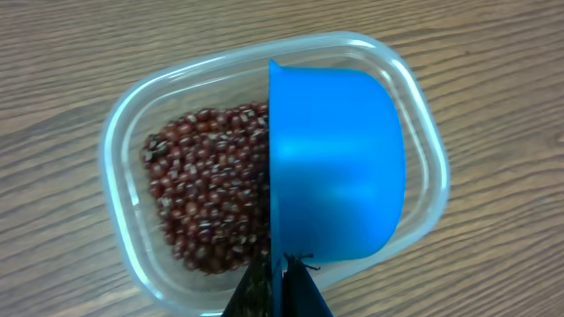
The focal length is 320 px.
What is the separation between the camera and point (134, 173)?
0.148 metres

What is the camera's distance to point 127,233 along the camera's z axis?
0.129m

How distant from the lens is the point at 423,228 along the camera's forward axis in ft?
0.493

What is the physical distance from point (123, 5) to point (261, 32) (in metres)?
0.100

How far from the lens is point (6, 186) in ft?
0.623

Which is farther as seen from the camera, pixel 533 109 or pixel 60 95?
pixel 533 109

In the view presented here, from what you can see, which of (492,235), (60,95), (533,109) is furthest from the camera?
(533,109)

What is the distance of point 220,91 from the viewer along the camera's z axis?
169 mm

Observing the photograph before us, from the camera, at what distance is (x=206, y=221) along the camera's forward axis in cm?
16.4

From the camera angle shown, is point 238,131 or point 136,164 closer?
point 136,164

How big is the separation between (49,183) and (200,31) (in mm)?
141

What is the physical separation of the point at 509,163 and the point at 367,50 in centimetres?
17.2

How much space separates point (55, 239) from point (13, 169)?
1.99 inches

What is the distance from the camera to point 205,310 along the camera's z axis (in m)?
0.129

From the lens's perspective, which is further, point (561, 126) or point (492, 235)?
point (561, 126)

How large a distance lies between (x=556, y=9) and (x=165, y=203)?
1.245 feet

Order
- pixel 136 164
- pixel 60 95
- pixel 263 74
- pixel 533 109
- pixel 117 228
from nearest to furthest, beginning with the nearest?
pixel 117 228 → pixel 136 164 → pixel 263 74 → pixel 60 95 → pixel 533 109

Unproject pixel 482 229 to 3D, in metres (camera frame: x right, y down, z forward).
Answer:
(0.151, 0.054, 0.235)

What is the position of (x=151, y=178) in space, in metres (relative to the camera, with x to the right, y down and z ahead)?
(-0.068, 0.011, 0.165)

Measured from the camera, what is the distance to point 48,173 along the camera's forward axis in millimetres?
195

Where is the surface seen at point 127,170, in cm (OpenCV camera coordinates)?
(-6.9, 0.5, 14.1)

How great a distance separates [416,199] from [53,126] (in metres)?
0.222

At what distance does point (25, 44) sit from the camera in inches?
8.18
